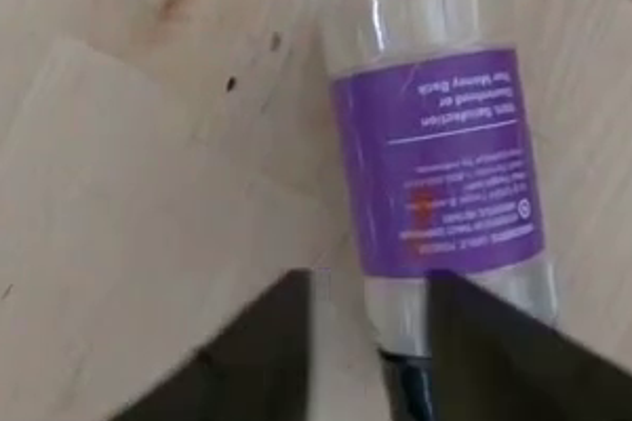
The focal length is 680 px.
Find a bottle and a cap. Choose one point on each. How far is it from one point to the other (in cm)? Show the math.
Bottle: pixel (416, 26), depth ≈ 14.7 cm
Cap: pixel (407, 371), depth ≈ 16.1 cm
Difference across the image ≈ 7.8 cm
Depth difference = 16.1 - 14.7 = 1.4 cm
Straight-line distance = sqrt(difference across the image^2 + depth difference^2) = sqrt(7.8^2 + 1.4^2) = 7.9 cm
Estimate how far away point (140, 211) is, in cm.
19.4
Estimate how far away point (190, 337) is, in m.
0.20
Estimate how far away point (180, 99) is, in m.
0.19
